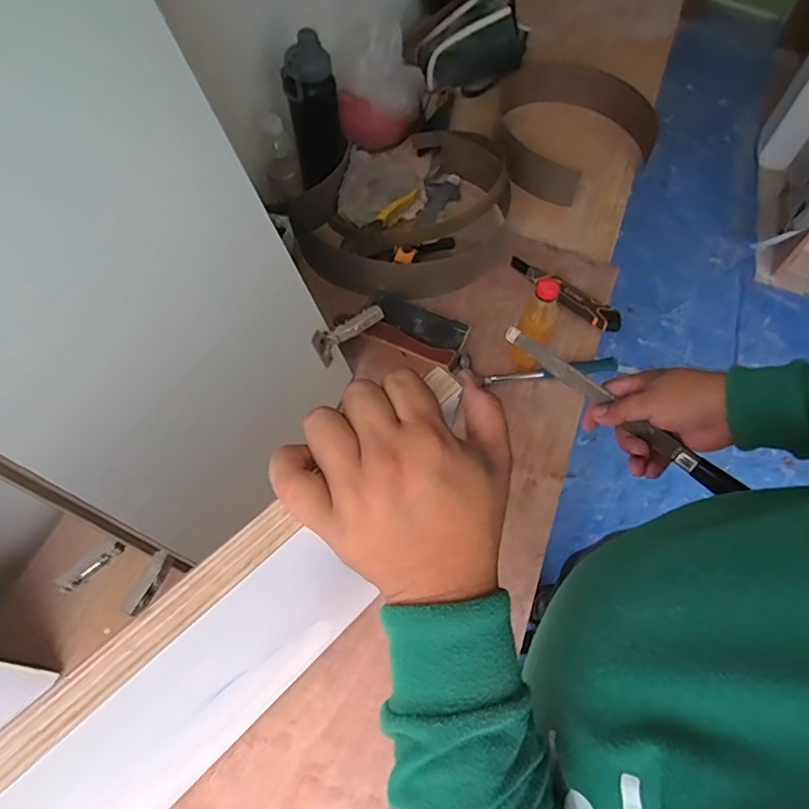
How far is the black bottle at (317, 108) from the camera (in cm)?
89.4
